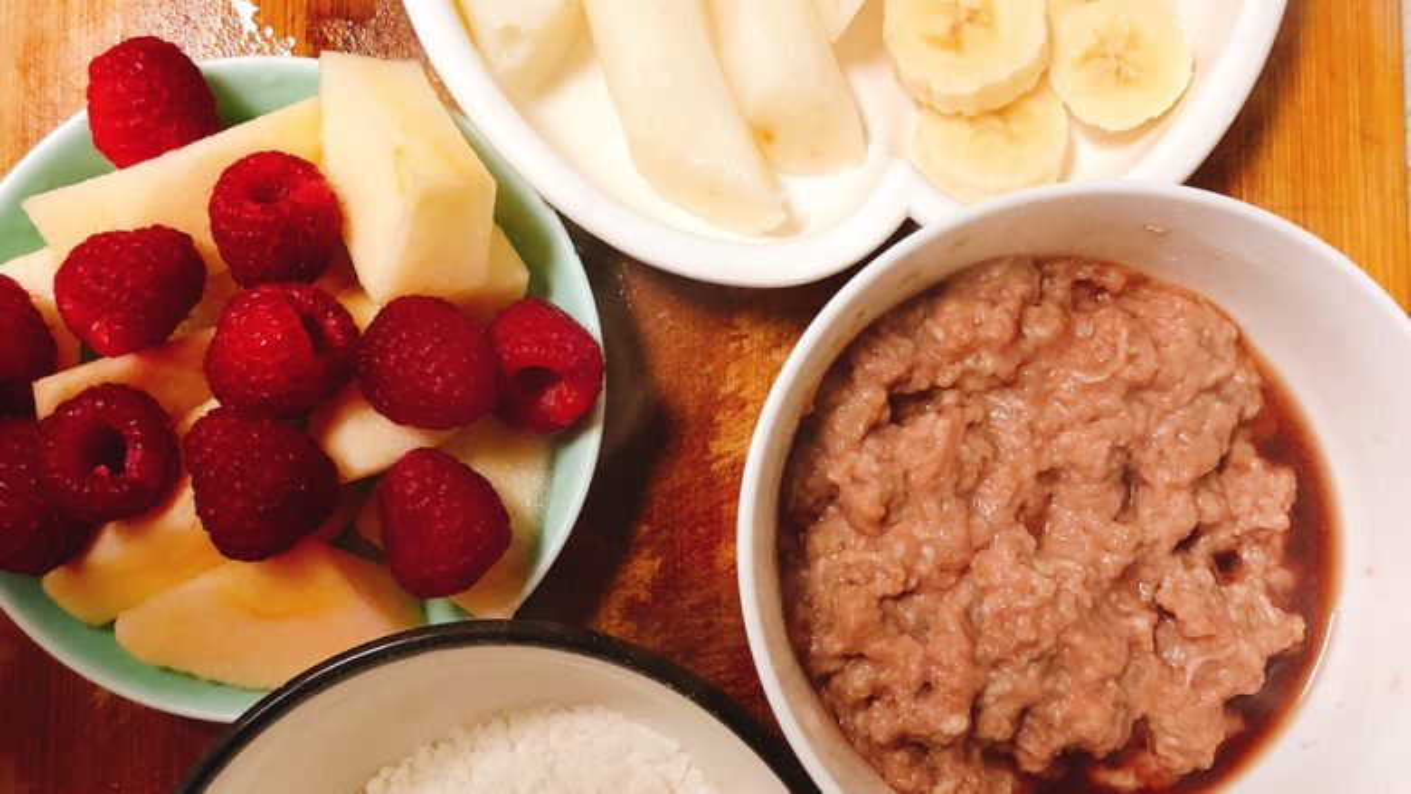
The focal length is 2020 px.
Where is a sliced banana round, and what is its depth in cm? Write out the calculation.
Pixel: (994, 147)
Edge pixels: (912, 161), (1066, 132)
Apparent size = √((1066 - 912)² + (161 - 132)²) = 157 px
True size ≈ 2.8 cm
Depth = focal length · true size / apparent size = 2020 · 2.8 / 157 = 36.0 cm
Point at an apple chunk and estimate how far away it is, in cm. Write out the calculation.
Pixel: (266, 617)
Edge pixels: (118, 642), (407, 595)
Apparent size = √((407 - 118)² + (642 - 595)²) = 293 px
True size ≈ 5.0 cm
Depth = focal length · true size / apparent size = 2020 · 5.0 / 293 = 34.5 cm
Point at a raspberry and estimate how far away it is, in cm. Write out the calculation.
Pixel: (257, 482)
Edge pixels: (196, 422), (308, 532)
Apparent size = √((308 - 196)² + (532 - 422)²) = 157 px
True size ≈ 2.6 cm
Depth = focal length · true size / apparent size = 2020 · 2.6 / 157 = 33.5 cm
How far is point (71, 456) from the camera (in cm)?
33.2
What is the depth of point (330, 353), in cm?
34.2
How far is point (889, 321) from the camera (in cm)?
34.1
